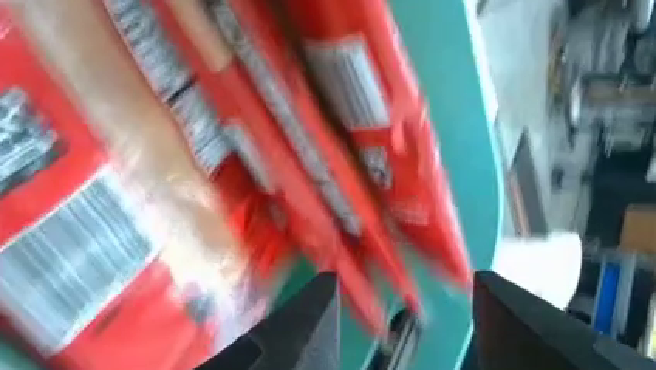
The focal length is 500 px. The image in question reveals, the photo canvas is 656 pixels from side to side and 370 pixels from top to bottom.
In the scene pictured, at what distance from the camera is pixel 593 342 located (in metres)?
0.068

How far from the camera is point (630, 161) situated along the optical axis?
4339 millimetres

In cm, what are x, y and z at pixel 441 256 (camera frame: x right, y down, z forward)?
(4.6, 2.9, 19.7)

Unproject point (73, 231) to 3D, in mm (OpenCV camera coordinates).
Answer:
(-60, 11, 123)

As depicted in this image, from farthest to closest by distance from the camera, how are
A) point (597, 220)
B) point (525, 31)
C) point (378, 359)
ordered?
1. point (597, 220)
2. point (525, 31)
3. point (378, 359)

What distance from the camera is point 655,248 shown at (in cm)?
402.8

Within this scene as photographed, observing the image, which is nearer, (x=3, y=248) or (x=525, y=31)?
(x=3, y=248)

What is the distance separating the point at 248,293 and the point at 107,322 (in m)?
0.054

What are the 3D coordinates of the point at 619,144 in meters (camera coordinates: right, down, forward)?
(2.707, -0.374, 4.442)

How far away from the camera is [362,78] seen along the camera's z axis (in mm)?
148

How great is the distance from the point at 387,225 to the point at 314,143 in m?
0.048

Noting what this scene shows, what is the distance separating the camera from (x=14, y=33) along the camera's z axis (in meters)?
0.112

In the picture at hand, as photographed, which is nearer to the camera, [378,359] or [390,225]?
[390,225]

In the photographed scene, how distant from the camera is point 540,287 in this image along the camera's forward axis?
2.151 meters

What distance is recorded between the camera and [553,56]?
12.328 ft

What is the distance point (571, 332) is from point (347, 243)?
0.408 ft

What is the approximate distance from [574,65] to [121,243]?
4.501m

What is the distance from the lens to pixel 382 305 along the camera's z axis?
21.8cm

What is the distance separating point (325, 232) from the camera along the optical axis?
0.612 feet

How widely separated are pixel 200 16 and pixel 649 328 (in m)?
2.900

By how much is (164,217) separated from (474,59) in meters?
0.137

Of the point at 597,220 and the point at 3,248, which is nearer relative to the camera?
the point at 3,248

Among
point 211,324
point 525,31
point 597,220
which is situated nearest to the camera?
point 211,324
